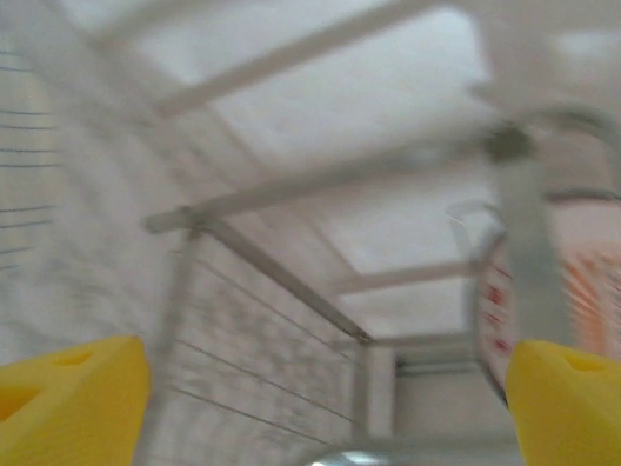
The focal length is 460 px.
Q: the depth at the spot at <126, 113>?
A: 18.8 in or so.
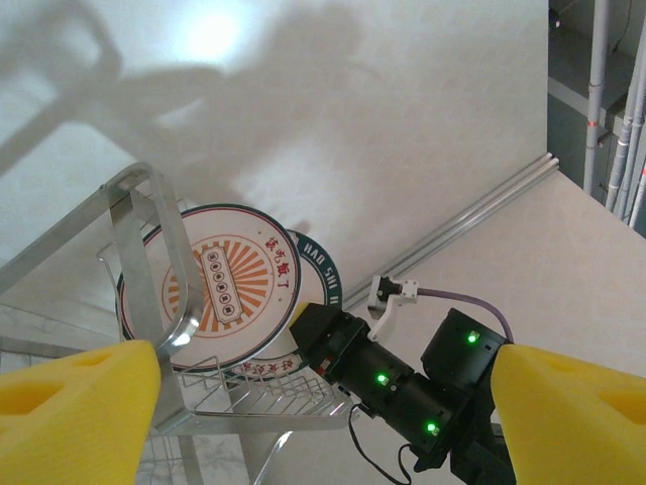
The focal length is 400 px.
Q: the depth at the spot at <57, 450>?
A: 2.4 in or so.
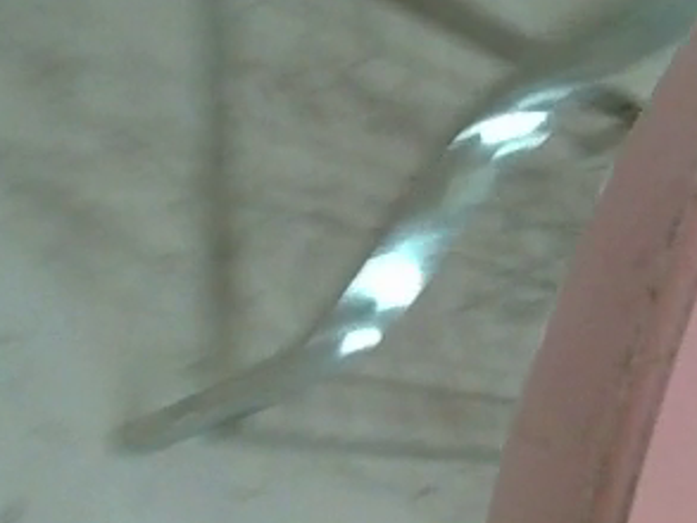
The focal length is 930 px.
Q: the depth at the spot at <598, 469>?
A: 2.3 in or so.
